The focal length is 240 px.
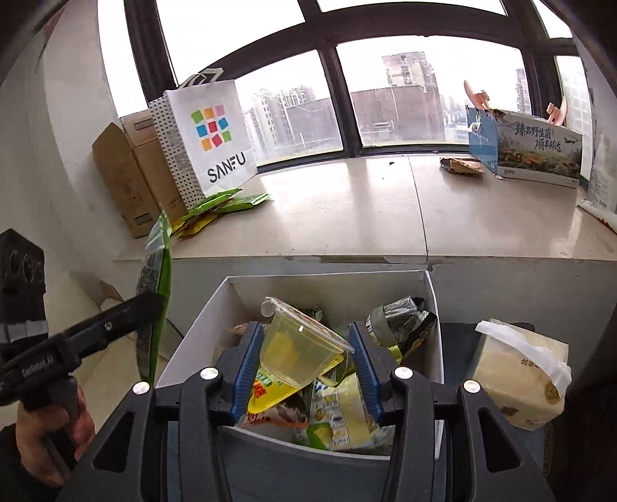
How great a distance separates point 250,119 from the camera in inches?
30.11

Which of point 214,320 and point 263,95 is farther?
point 263,95

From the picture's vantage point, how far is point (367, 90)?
582 mm

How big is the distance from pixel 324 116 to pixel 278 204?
43.0cm

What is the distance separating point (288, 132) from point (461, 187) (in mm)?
634

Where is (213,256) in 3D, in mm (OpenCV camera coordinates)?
(-160, -19, 401)

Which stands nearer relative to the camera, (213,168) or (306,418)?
(306,418)

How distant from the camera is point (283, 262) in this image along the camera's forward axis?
1.133 ft

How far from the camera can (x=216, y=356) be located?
31.1 centimetres

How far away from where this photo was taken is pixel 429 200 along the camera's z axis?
1.190ft

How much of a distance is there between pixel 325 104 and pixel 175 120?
1.562 ft

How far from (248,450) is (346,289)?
9.99 inches

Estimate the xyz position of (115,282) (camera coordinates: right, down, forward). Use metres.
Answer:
(-0.802, 0.066, 0.772)

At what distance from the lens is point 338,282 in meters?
0.29

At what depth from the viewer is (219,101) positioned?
0.61 m

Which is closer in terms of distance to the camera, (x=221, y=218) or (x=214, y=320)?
(x=214, y=320)

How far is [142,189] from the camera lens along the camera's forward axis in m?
0.56
